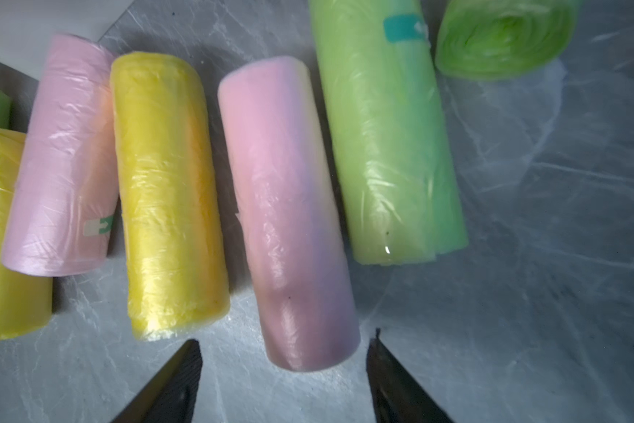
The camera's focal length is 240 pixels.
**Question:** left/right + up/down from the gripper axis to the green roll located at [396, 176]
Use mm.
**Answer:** It's 44 mm right and 57 mm up in the gripper's frame.

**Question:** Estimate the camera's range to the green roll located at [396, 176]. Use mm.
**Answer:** About 96 mm.

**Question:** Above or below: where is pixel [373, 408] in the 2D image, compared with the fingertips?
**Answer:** Pixel [373, 408] appears below the fingertips in the 2D image.

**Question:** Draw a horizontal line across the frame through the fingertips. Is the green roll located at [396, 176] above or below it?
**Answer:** The green roll located at [396, 176] appears above the fingertips in the frame.

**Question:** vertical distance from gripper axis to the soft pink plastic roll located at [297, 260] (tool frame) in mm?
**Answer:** A correction of 25 mm up.

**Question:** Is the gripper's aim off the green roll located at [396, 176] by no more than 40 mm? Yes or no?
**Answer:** No.

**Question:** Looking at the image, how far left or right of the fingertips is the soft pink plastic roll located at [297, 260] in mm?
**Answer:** Something like 6 mm right.

